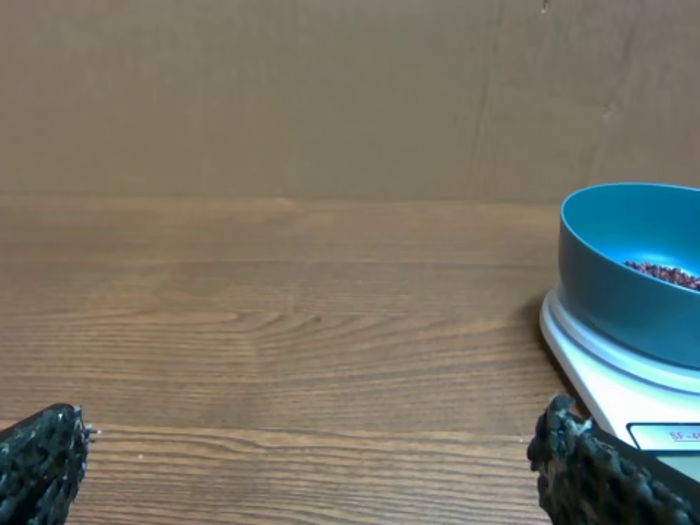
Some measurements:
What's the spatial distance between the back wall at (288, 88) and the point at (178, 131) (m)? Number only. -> 0.146
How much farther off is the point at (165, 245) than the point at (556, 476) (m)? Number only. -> 0.400
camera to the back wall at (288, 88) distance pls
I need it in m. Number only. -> 0.549
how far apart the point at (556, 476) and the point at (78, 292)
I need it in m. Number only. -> 0.431
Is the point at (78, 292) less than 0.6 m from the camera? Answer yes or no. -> Yes
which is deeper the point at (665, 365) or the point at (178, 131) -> point at (178, 131)
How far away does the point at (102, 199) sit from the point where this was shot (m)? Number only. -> 0.600
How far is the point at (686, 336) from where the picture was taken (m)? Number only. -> 0.281
